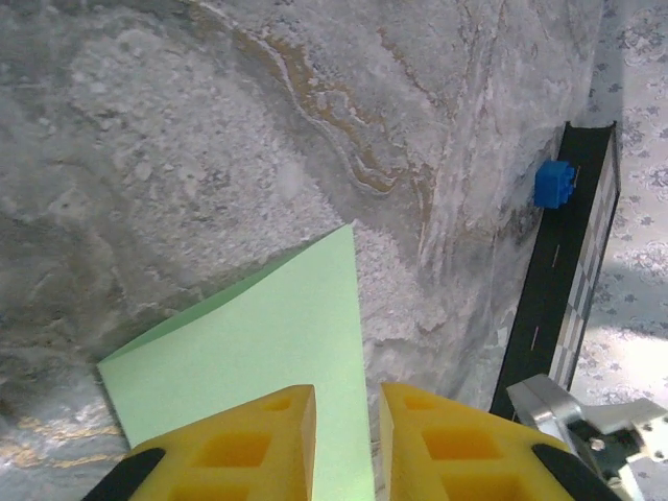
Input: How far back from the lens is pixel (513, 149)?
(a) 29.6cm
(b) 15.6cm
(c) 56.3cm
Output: (a) 29.6cm
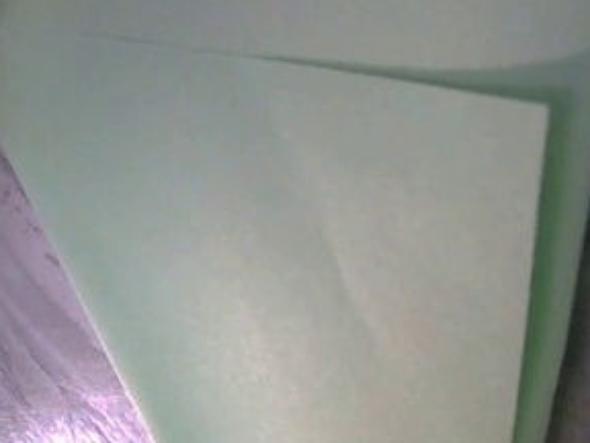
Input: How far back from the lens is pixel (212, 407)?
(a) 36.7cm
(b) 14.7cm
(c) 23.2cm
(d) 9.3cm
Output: (d) 9.3cm
